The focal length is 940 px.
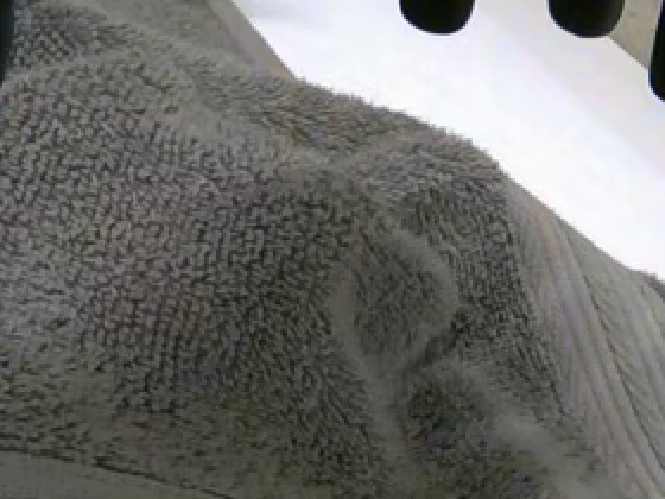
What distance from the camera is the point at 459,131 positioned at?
0.43m

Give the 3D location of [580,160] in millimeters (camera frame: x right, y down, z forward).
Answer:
(128, -45, 483)

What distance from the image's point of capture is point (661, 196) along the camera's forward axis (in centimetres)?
50.1

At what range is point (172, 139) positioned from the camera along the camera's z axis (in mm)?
213

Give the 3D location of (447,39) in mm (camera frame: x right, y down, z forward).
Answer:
(64, -115, 530)

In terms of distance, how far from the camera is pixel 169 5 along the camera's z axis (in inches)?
15.10

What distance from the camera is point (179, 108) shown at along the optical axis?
0.22 m

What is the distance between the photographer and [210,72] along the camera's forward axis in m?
0.25

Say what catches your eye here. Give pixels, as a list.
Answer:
- towel [245,348]

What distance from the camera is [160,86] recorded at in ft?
0.74

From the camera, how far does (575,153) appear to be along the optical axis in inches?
19.10
